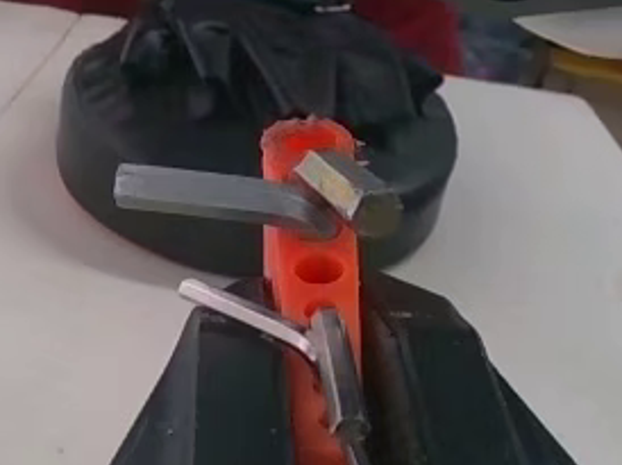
camera depth of the holder near (309,264) (centimeters):
8
the surface at (312,12) depth from viewpoint (centimeters):
47
the surface at (432,420) depth estimate (centimeters):
7
depth to the surface at (66,457) (centimeters):
28
the surface at (337,352) depth (centimeters):
8
